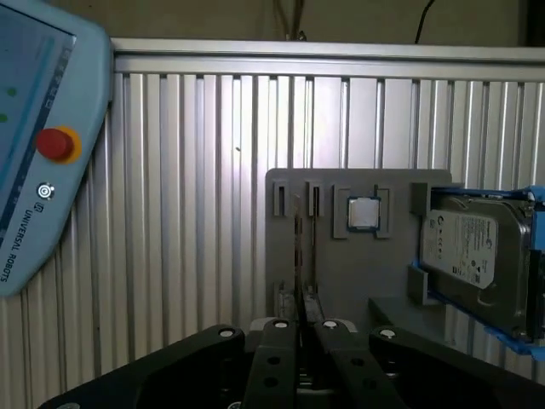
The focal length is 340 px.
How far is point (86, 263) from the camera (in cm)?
37.5
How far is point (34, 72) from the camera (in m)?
0.328
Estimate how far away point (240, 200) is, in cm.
37.5
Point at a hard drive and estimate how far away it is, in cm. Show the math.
Pixel: (481, 244)
Opposite edges: (482, 191), (482, 321)
Size in pixels = 321 - 191 = 130 px
Actual size: about 10.6 cm
Distance from the camera = focal length * actual size / size in pixels = 340 * 10.6 / 130 = 27.7 cm
